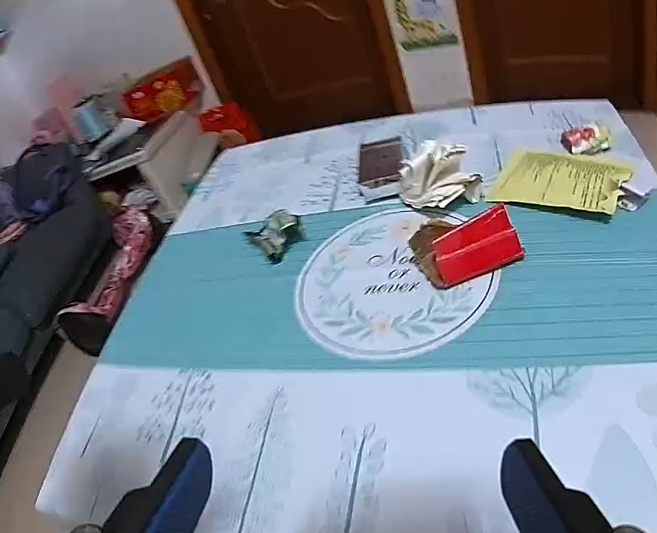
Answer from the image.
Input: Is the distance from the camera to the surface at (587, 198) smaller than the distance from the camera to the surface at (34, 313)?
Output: yes
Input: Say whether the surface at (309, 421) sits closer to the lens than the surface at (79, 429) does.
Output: yes
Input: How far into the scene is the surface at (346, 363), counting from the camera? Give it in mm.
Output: ~378 mm
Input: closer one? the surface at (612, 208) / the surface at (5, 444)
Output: the surface at (612, 208)
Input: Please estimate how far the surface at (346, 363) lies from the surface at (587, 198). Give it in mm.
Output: ~294 mm
